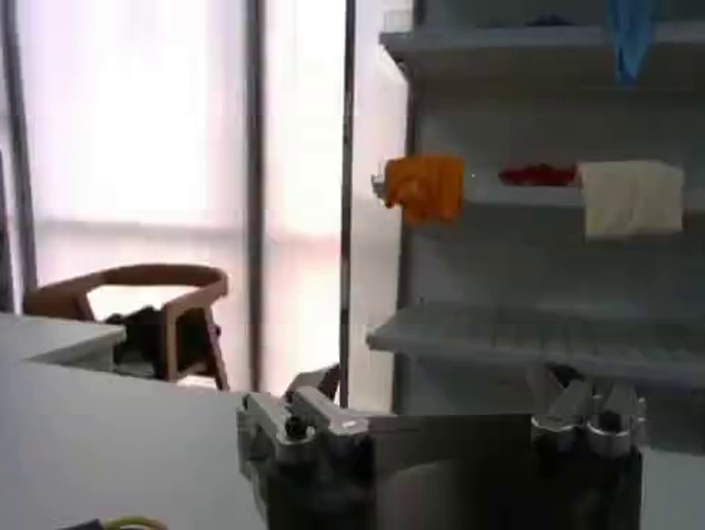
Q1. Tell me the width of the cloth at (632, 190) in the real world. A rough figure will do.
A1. 192 mm.

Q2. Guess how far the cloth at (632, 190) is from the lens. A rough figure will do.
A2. 986 mm.

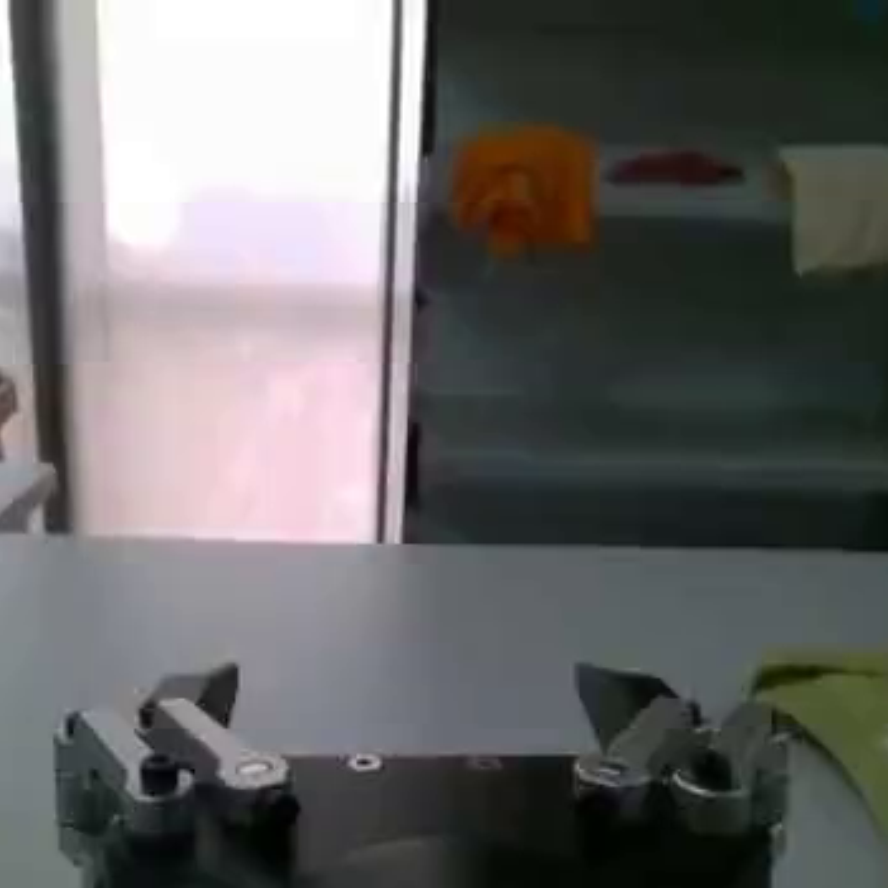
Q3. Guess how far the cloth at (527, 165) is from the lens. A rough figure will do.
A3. 1049 mm.

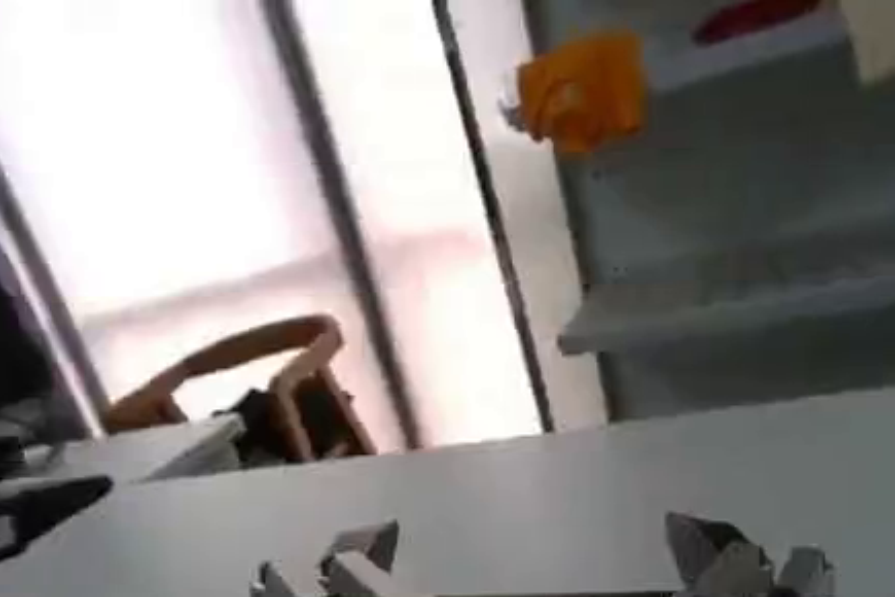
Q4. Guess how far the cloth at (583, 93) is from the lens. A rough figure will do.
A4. 971 mm.

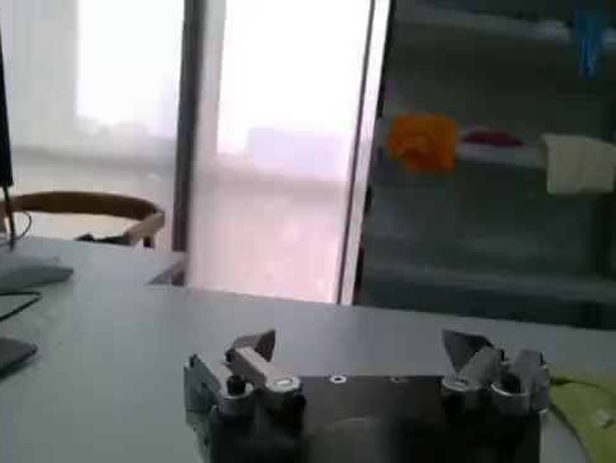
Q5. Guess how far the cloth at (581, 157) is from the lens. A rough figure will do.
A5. 1139 mm.

